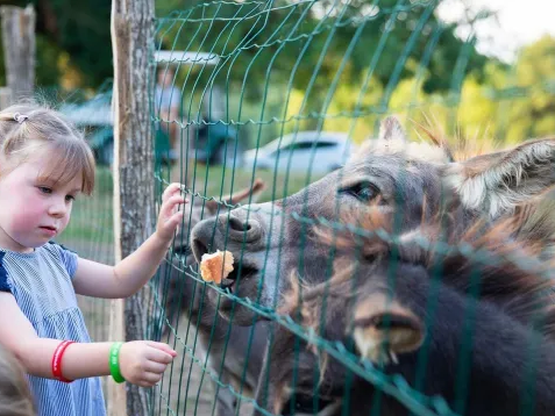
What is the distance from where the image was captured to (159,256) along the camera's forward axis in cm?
278

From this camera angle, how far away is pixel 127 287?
279 cm

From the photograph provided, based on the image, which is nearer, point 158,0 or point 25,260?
point 25,260

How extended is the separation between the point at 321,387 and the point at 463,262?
0.51 m

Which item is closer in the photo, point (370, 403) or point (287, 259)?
point (370, 403)

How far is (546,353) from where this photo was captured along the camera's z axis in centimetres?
195

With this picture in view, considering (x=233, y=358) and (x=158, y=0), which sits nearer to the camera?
(x=233, y=358)

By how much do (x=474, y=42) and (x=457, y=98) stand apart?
2.12ft

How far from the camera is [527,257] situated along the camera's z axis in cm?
233

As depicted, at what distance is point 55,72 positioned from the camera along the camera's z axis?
2576 centimetres

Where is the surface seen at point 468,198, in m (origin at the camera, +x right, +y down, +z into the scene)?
(0.88, -0.05, 3.53)

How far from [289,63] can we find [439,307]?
1528 cm

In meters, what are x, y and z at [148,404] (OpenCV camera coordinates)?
(-0.61, 0.93, 3.55)

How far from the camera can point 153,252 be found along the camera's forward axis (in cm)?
276

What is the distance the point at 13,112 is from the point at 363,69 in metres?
15.0

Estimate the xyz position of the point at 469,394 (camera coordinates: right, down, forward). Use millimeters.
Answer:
(490, 477, 1949)

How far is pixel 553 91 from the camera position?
1.73 metres

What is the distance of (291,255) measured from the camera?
124 inches

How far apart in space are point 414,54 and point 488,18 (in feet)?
48.1

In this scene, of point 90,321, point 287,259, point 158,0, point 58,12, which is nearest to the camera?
point 287,259

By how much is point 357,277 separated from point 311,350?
0.25 metres

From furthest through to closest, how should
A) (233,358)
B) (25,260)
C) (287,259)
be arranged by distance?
(233,358) → (287,259) → (25,260)

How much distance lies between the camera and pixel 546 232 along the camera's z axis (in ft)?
11.9
